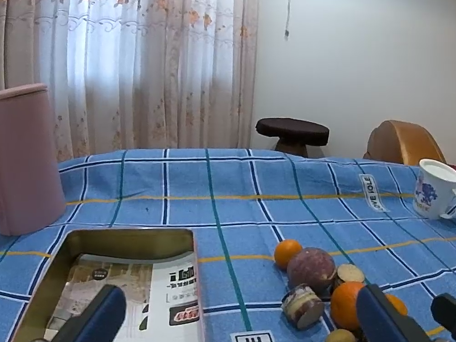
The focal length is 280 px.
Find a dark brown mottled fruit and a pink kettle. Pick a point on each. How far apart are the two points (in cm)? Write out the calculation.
Dark brown mottled fruit: pixel (311, 267), depth ≈ 26.5 cm
Pink kettle: pixel (13, 119), depth ≈ 27.2 cm
Gap in the image plane ≈ 41.9 cm
Depth gap = 27.2 − 26.5 = 0.7 cm
Total distance = √(gap in the image plane² + depth gap²) = √(41.9² + 0.7²) = 41.9 cm
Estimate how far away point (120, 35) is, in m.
1.034
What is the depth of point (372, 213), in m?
0.464
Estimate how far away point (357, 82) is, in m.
2.215
